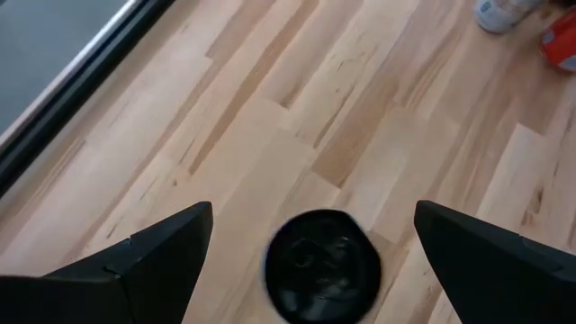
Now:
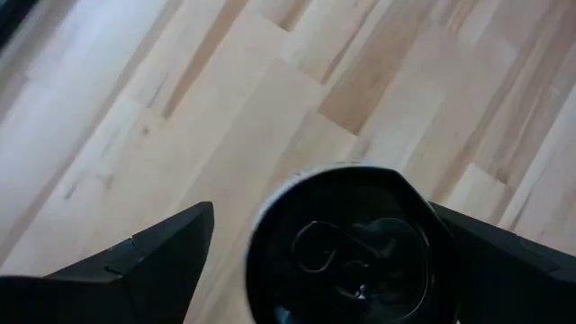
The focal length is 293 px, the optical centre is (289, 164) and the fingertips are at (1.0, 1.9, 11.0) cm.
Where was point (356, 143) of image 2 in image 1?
[340, 195]
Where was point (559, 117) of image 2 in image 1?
[495, 175]
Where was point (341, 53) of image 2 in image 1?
[327, 125]
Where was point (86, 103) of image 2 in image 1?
[129, 161]
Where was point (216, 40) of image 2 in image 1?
[233, 115]
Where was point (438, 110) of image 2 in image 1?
[403, 169]
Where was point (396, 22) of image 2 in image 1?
[368, 103]
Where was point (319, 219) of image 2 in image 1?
[306, 237]
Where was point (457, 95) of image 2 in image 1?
[417, 158]
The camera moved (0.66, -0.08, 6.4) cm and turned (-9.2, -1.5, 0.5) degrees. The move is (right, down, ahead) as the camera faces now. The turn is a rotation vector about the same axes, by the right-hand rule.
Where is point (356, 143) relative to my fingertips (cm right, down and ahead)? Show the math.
Same point in image 1: (340, 195)
Lens distortion: small
Without the rotation = (340, 195) rotated by (9.2, 1.5, -0.5) degrees = (348, 147)
Disparity in x = 348 - 356 = -8 px, too small to triangulate
Depth by eye: about 23.2 cm
Right of the camera = (x - centre x) * depth / focal length = (356 - 289) * 23.2 / 293 = 5.3 cm
Down from the camera = (y - centre y) * depth / focal length = (143 - 164) * 23.2 / 293 = -1.7 cm
Offset = (right, down, depth) - fingertips = (5.3, -1.7, 23.2) - (1.0, 1.9, 11.0) = (4.3, -3.6, 12.2) cm
Between the fingers? no
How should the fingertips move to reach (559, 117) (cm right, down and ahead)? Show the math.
Same point in image 1: (495, 175)
Lens distortion: small
Without the rotation = (495, 175) rotated by (9.2, 1.5, -0.5) degrees = (508, 126)
Disparity in x = 508 - 559 = -51 px
Pixels from centre = 508 - 289 = 219 px
Depth = (focal length * move right - pixels from centre * move ahead) / disparity = (293 * 0.66 - 219 * 6.4) / (-51) = (193.38 - 1401.6) / (-51) = -1208.22 / (-51) = 23.7 cm
Right of the camera: about 22.2 cm
Down from the camera: about -3.9 cm
Offset = (right, down, depth) - fingertips = (22.2, -3.9, 23.7) - (1.0, 1.9, 11.0) = (21.2, -5.8, 12.7) cm
Between the fingers? no
